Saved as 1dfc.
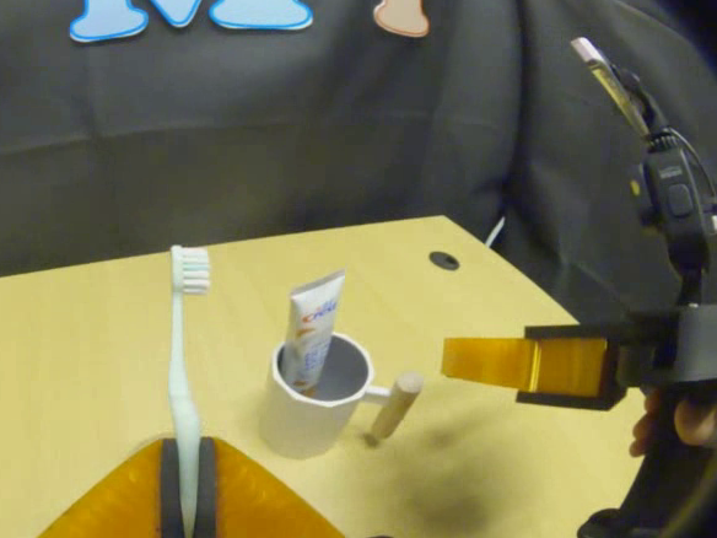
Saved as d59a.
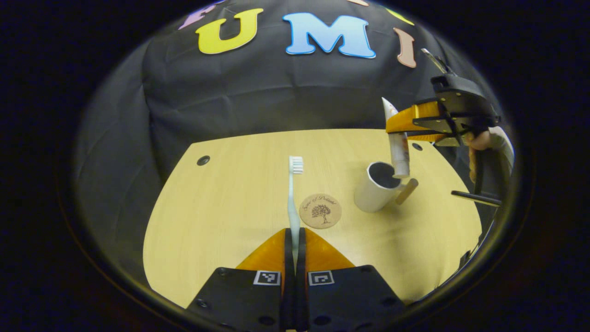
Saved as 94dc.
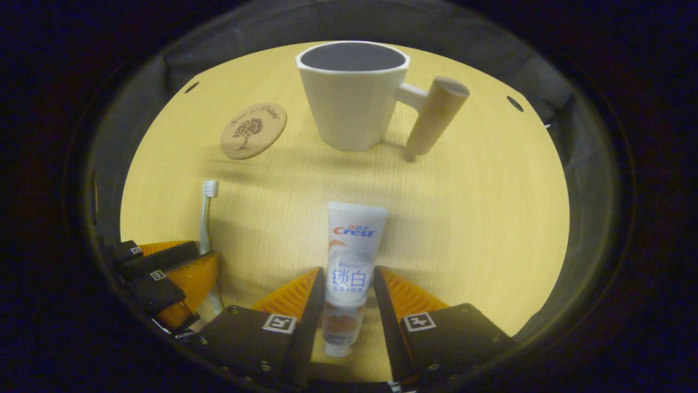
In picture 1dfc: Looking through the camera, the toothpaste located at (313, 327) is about 272 mm away.
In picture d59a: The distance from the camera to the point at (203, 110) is 565 mm.
